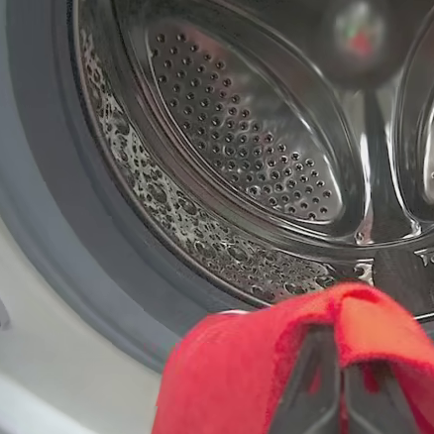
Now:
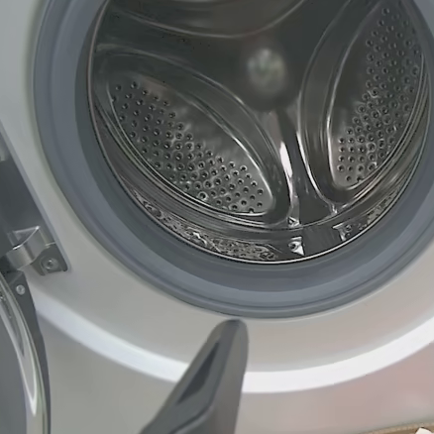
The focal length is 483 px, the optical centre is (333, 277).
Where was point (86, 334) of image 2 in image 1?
[30, 421]
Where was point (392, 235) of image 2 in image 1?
out of view
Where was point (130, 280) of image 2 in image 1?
[103, 350]
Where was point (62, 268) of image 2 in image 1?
out of view
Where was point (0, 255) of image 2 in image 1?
out of view
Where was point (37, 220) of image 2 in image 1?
out of view
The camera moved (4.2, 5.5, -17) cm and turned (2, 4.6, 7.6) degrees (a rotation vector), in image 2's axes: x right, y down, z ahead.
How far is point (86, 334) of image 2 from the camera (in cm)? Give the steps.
Same point in image 1: (30, 421)
Lens distortion: too large to triangulate
Estimated depth ≈ 39.6 cm
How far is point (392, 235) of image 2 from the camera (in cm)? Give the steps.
Same point in image 1: out of view, so can't triangulate
Estimated depth ≈ 39.0 cm
